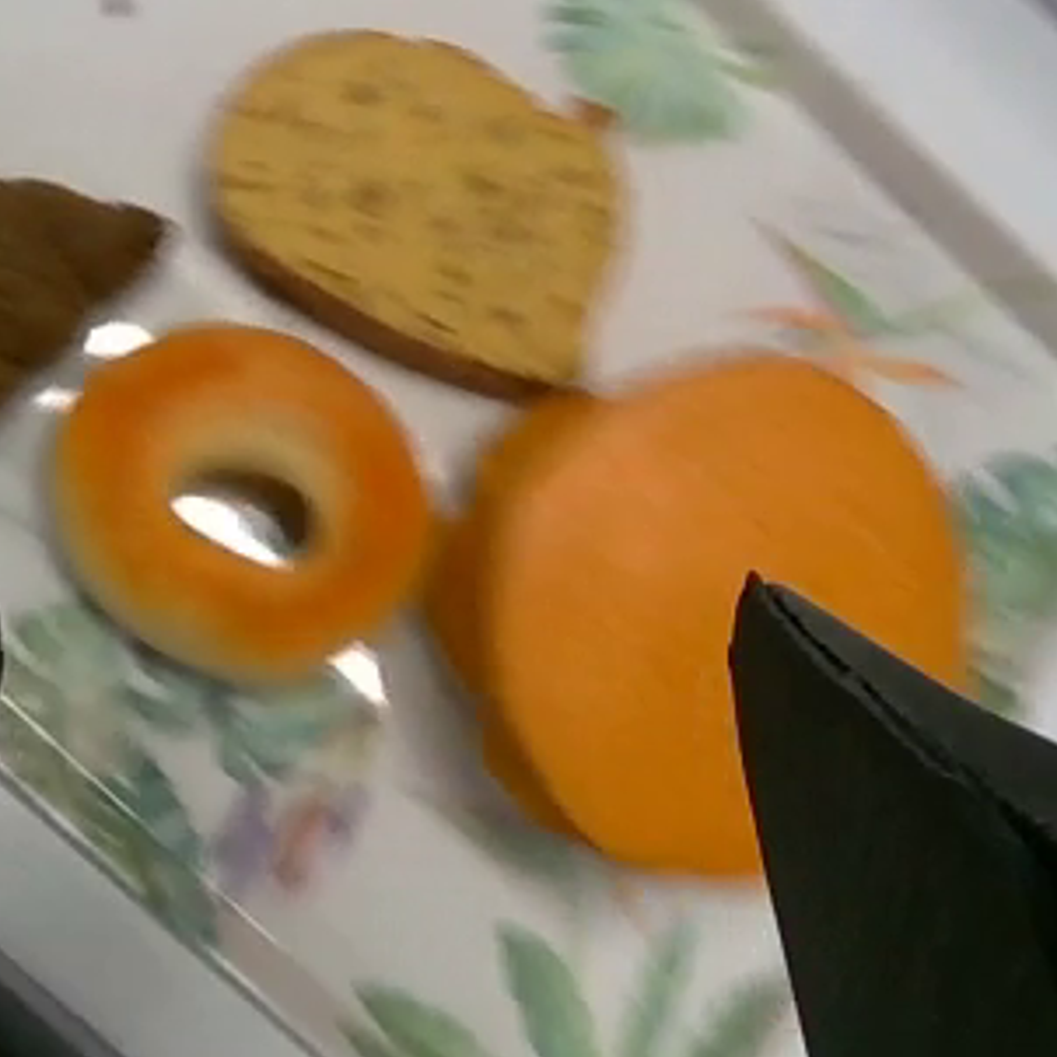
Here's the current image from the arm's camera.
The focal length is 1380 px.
Which way must the camera pan, left or right, for the glazed donut to arrive at the middle of the frame? -> Left
Which way should the glazed donut slide to get farther from the centre of the photo, right or left? -> Left
